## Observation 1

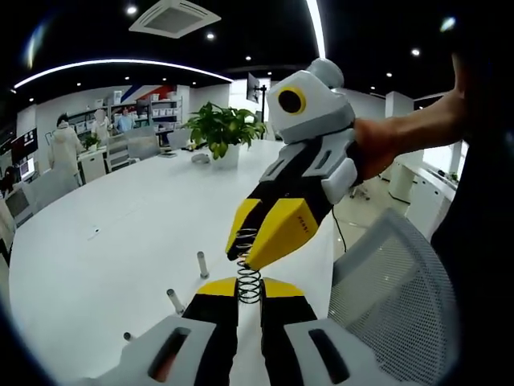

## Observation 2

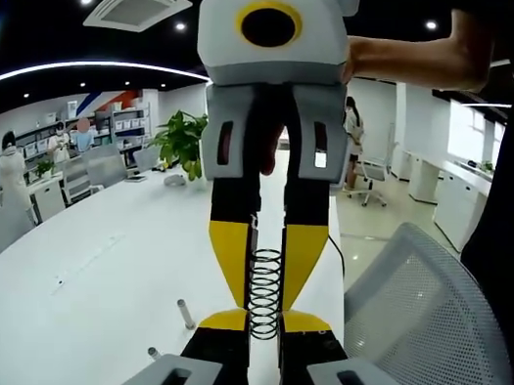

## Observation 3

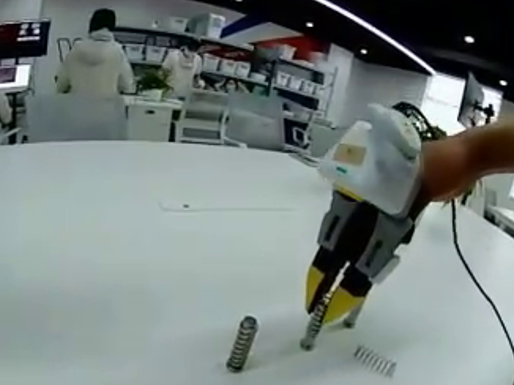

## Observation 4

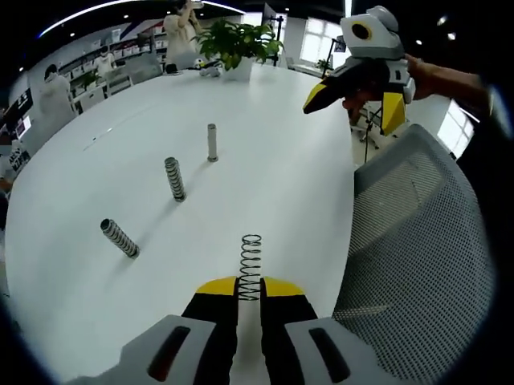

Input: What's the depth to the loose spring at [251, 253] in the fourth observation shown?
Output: 16.7 centimeters.
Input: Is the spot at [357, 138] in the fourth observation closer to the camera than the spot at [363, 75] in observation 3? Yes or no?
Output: Yes.
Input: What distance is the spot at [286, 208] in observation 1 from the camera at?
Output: 9.6 centimeters.
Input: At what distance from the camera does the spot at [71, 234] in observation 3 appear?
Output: 43.1 centimeters.
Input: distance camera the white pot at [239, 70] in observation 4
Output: 60.4 centimeters.
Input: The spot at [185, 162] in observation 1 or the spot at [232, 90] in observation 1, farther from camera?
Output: The spot at [232, 90] in observation 1.
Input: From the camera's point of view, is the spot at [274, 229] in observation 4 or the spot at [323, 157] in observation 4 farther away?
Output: The spot at [323, 157] in observation 4.
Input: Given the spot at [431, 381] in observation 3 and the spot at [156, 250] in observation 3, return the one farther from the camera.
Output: The spot at [156, 250] in observation 3.
